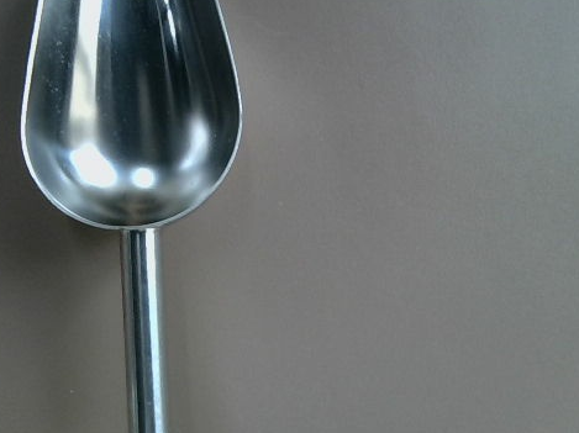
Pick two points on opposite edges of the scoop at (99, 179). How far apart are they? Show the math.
Physical span: about 7.8 cm
Edges: (30, 172), (212, 192)
Apparent span = sqrt((212 - 30)^2 + (192 - 172)^2) = 183 px
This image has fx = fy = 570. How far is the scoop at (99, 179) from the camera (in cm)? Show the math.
Depth = focal length * physical span / apparent span = 570 * 7.8 / 183 = 24.3 cm
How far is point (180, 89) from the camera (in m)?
0.265
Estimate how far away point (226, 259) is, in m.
0.290
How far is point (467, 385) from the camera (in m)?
0.288
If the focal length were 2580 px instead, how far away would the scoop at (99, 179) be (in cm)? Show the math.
Depth = focal length * physical span / apparent span = 2580 * 7.8 / 183 = 110.0 cm
